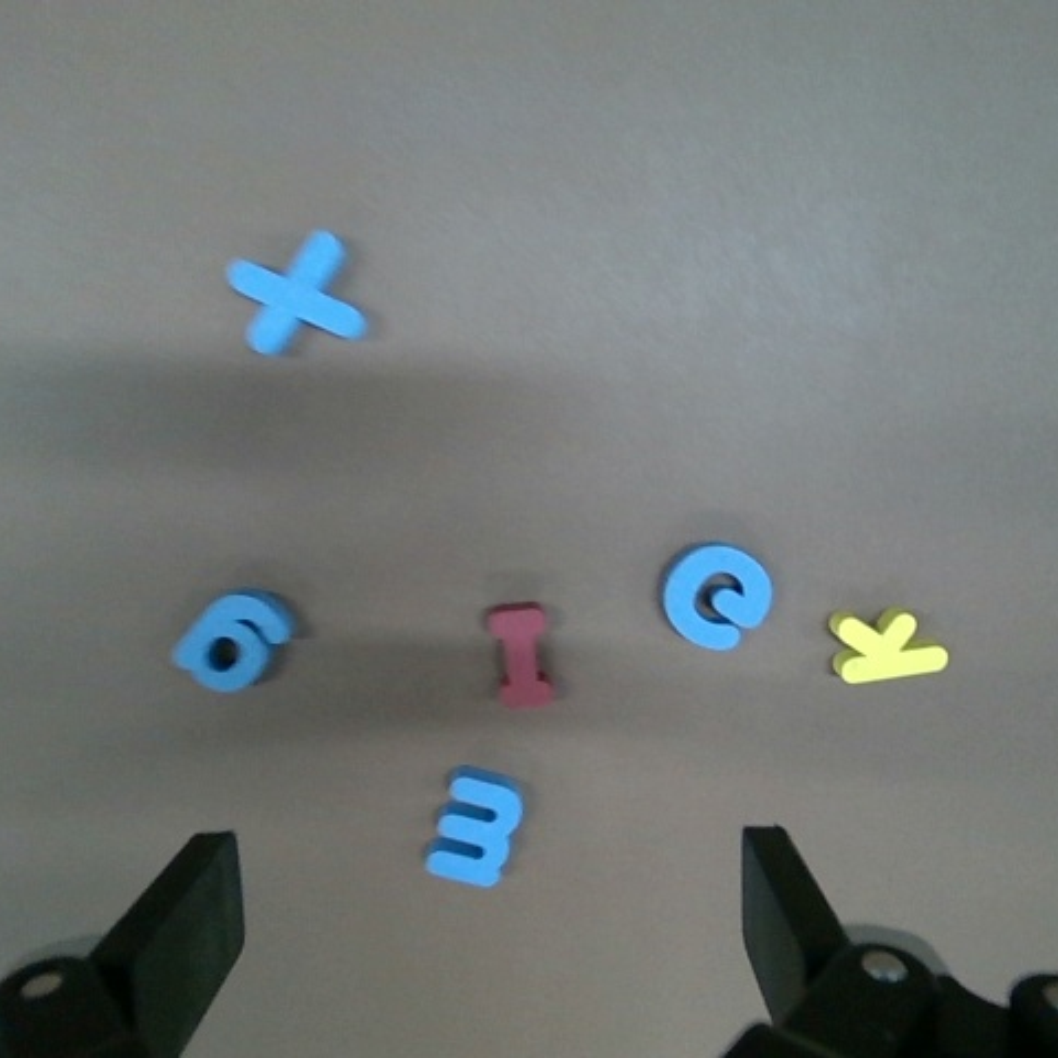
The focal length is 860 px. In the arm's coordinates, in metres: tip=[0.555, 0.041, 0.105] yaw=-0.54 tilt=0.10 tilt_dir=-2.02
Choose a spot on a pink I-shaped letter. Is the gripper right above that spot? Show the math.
Pink I-shaped letter: at (516, 622)
Going straight down, the gripper lands at: (507, 665)
Gap right in the image ≈ 0.003 m
Gap up in the image ≈ 0.014 m
Image right, in the arm's axes = (cos(yaw), sin(yaw)) = (cos(-0.54), sin(-0.54)) = (0.858, -0.514)
Image up, in the arm's axes = (-sin(yaw), cos(yaw)) = (0.514, 0.858)
Move = gap right × image right + gap up × image up = 0.003 × (0.858, -0.514) + 0.014 × (0.514, 0.858) = (0.010, 0.010) m
Goal = tip + move = (0.555, 0.041) + (0.010, 0.010) = (0.565, 0.051) m
Distance to move = √(0.010² + 0.010²) = 0.014 m
Lined up (within 0.02 m)? 0.014 < 0.02, so yes
